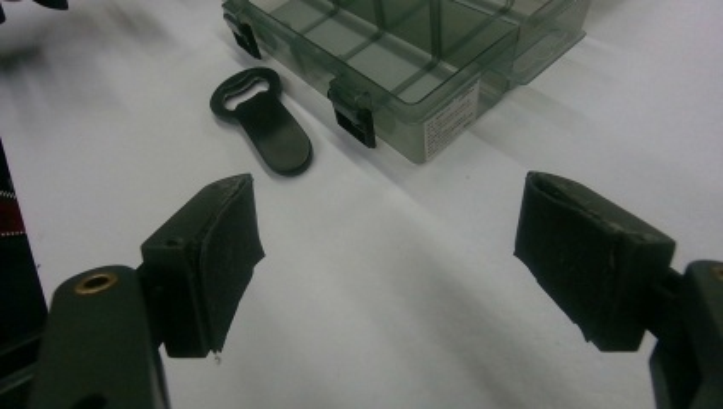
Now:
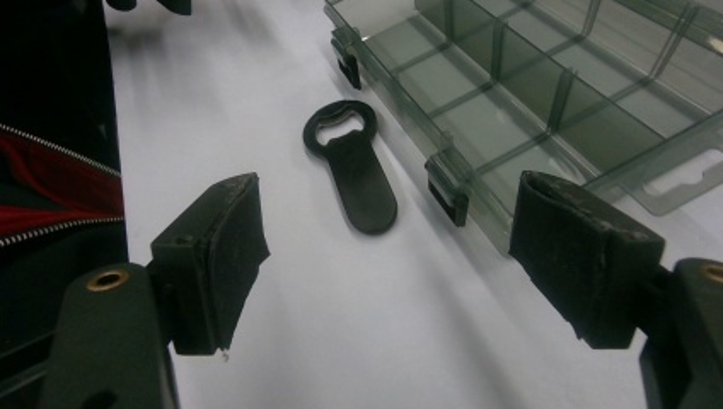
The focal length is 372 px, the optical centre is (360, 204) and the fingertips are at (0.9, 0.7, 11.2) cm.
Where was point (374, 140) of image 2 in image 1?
[281, 97]
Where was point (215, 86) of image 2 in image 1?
[109, 84]
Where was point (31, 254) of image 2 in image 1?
out of view
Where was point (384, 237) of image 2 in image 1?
[305, 174]
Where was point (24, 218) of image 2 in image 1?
out of view
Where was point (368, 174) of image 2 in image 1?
[280, 124]
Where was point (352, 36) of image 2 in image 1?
[243, 3]
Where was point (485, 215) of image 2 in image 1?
[394, 131]
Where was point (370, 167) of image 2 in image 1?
[281, 117]
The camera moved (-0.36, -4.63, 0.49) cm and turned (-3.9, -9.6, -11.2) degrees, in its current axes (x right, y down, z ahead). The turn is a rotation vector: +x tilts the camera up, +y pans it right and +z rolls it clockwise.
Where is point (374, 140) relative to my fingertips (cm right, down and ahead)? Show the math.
Same point in image 1: (281, 97)
Lens distortion: small
Corrected for the turn = (281, 97) rotated by (3.9, 9.6, 11.2) degrees = (368, 64)
Disparity in y = 64 - 140 = -76 px
Pixels from centre = 64 - 204 = -140 px
Depth = (focal length * move down - pixels from centre * move ahead) / disparity = (372 * (-4.63) - (-140) * 0.49) / (-76) = (-1722.36 - (-68.6)) / (-76) = -1653.76 / (-76) = 21.8 cm
Right of the camera = (x - centre x) * depth / focal length = (374 - 360) * 21.8 / 372 = 0.8 cm
Down from the camera = (y - centre y) * depth / focal length = (140 - 204) * 21.8 / 372 = -3.8 cm
From the fingertips = (right, down, depth) - fingertips = (0.8, -3.8, 21.8) - (0.9, 0.7, 11.2) = (-0.1, -4.5, 10.6) cm
Would the fingertips close on that exact spot? no
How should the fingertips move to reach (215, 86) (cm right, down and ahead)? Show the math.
Same point in image 1: (109, 84)
Lens distortion: small
Corrected for the turn = (109, 84) rotated by (3.9, 9.6, 11.2) degrees = (213, 29)
Disparity in y = 29 - 86 = -57 px
Pixels from centre = 29 - 204 = -175 px
Depth = (focal length * move down - pixels from centre * move ahead) / disparity = (372 * (-4.63) - (-175) * 0.49) / (-57) = (-1722.36 - (-85.75)) / (-57) = -1636.61 / (-57) = 28.7 cm
Right of the camera = (x - centre x) * depth / focal length = (215 - 360) * 28.7 / 372 = -11.2 cm
Down from the camera = (y - centre y) * depth / focal length = (86 - 204) * 28.7 / 372 = -9.1 cm
From the fingertips = (right, down, depth) - fingertips = (-11.2, -9.1, 28.7) - (0.9, 0.7, 11.2) = (-12.1, -9.8, 17.5) cm
Would the fingertips close on that exact spot? no
